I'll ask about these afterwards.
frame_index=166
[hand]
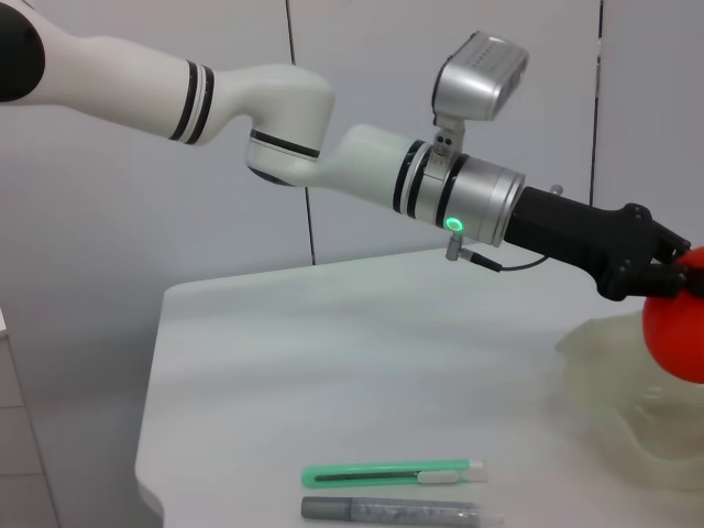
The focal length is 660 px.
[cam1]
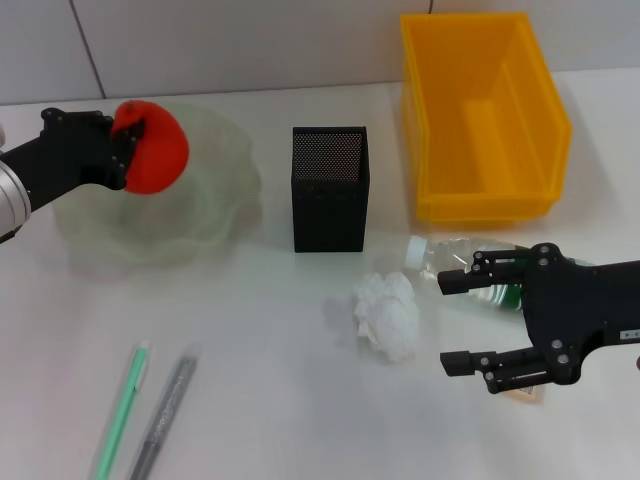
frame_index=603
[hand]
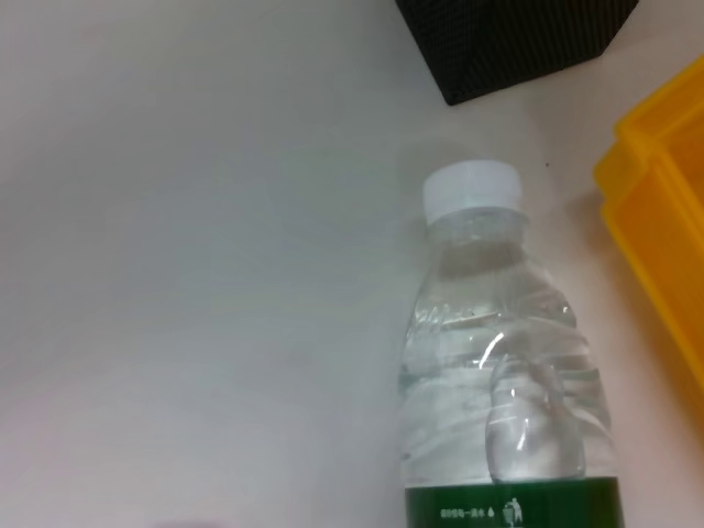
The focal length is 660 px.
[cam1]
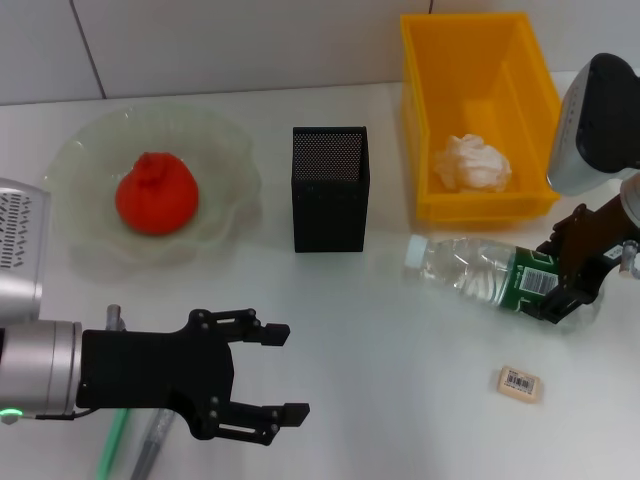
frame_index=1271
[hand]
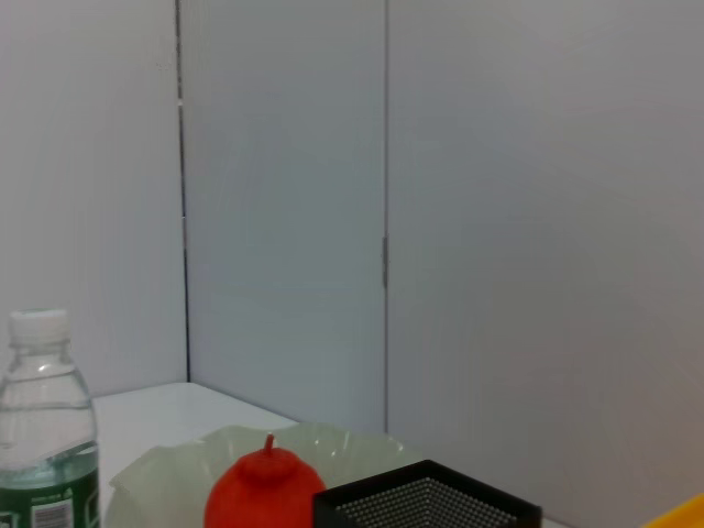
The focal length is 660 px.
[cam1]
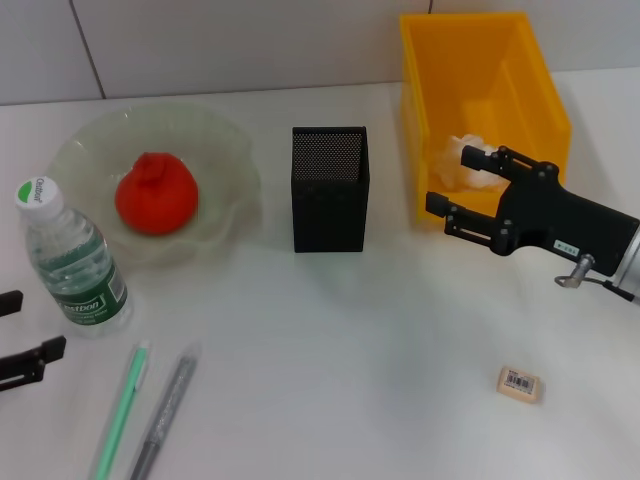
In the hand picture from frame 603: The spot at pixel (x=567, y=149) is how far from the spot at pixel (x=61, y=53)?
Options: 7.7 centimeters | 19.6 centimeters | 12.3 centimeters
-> 19.6 centimeters
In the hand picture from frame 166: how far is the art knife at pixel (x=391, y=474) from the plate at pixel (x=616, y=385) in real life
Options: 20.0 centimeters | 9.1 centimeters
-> 20.0 centimeters
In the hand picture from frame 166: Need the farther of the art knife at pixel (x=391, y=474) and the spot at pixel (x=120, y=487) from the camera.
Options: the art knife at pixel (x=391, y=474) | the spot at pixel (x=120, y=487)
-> the spot at pixel (x=120, y=487)
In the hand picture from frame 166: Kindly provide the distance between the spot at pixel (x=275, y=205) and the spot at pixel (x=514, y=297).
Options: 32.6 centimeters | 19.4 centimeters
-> 32.6 centimeters
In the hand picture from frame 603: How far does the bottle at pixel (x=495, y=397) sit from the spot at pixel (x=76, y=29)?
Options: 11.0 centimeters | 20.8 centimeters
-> 20.8 centimeters
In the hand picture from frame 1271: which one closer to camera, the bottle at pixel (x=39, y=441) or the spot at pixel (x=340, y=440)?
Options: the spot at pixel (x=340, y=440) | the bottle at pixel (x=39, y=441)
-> the bottle at pixel (x=39, y=441)
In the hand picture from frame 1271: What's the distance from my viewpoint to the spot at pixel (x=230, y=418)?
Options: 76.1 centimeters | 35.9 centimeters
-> 76.1 centimeters
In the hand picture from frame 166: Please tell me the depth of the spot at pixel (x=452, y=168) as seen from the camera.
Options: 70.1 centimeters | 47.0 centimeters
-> 47.0 centimeters
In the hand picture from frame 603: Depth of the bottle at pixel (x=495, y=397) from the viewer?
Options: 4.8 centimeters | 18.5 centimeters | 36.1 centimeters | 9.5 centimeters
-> 18.5 centimeters
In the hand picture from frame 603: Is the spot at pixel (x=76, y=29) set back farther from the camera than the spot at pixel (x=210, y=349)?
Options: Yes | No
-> Yes
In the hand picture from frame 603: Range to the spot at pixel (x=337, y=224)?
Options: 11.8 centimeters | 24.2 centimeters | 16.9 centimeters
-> 24.2 centimeters
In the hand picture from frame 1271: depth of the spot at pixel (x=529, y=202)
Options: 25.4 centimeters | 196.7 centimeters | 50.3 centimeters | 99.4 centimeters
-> 50.3 centimeters
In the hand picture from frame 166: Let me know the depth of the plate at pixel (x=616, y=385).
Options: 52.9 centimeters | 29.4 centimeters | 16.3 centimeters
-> 52.9 centimeters
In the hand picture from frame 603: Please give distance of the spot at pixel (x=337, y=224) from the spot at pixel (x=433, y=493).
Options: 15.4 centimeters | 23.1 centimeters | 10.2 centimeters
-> 10.2 centimeters
